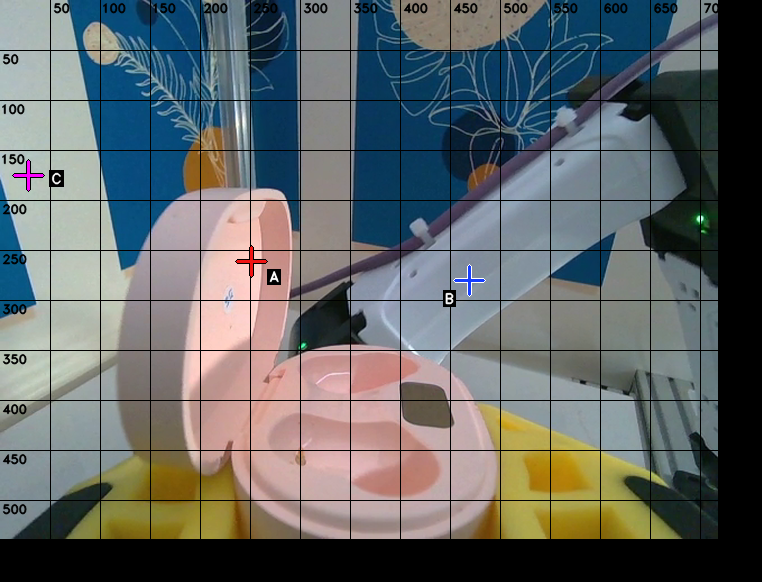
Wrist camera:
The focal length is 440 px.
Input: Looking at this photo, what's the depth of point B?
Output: 23.1 cm.
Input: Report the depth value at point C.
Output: 52.1 cm.
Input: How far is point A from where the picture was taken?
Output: 9.0 cm.
